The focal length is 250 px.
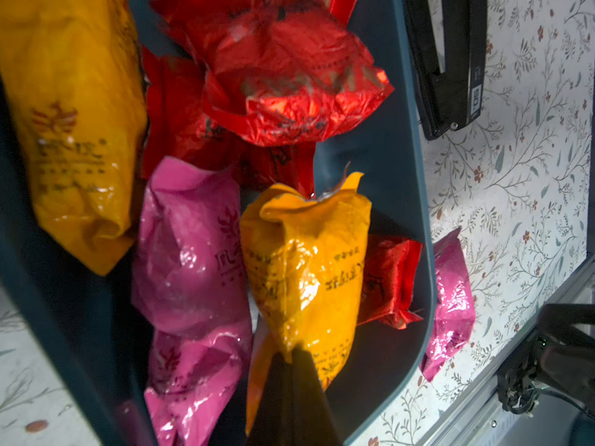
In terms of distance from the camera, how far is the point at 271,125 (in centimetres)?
8.8

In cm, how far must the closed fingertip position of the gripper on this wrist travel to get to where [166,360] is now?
4.9

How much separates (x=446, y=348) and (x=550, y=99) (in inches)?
14.78

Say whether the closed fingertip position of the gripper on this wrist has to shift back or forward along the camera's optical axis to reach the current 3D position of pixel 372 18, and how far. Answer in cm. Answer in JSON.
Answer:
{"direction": "forward", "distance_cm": 2.6}

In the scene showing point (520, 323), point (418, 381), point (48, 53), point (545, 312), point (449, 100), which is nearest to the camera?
point (48, 53)

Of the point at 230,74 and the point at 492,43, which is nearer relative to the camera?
the point at 230,74

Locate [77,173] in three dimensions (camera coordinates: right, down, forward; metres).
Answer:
(-0.064, -0.013, 0.070)

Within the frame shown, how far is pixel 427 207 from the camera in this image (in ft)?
0.462

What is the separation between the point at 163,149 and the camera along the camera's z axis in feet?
0.309

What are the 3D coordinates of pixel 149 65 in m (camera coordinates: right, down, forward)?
(-0.058, -0.057, 0.095)

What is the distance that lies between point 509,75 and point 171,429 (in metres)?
0.437

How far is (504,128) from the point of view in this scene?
1.021 feet

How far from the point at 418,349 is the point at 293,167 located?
0.120m

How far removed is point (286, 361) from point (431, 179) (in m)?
0.230

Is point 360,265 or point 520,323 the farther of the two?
point 520,323

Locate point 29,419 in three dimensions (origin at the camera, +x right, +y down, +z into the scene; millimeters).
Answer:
(-129, 88, 114)

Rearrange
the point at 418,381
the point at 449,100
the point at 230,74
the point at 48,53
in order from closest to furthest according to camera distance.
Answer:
the point at 48,53 → the point at 230,74 → the point at 449,100 → the point at 418,381

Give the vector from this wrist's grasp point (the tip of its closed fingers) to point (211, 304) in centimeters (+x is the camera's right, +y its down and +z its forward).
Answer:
(-3.1, -2.0, 0.5)

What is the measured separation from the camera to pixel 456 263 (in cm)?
20.3

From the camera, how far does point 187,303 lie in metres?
0.095

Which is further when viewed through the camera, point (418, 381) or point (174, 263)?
point (418, 381)

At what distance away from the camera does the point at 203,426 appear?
105mm

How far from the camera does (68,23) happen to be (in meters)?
0.065

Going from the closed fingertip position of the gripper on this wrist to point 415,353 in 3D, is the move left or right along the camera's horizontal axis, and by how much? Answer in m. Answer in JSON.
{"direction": "right", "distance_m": 0.070}

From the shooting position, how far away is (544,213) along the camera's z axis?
1.299 ft

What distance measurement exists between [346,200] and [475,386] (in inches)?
15.32

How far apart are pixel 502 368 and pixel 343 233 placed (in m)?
0.445
